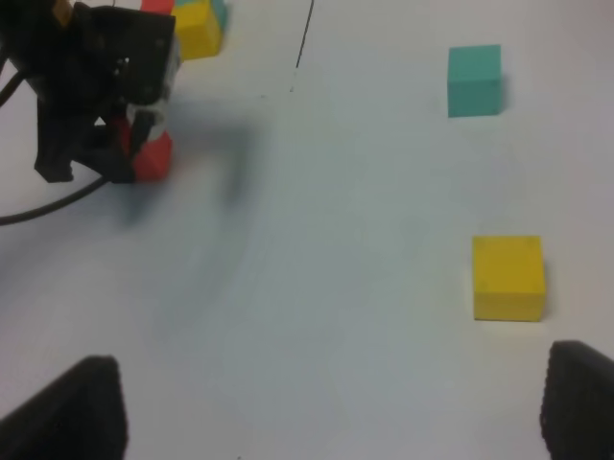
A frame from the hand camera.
the teal cube near [474, 81] width, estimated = 1.5 inches.
dist the template near [197, 28] to the yellow cube near [508, 278] = 14.5 inches.
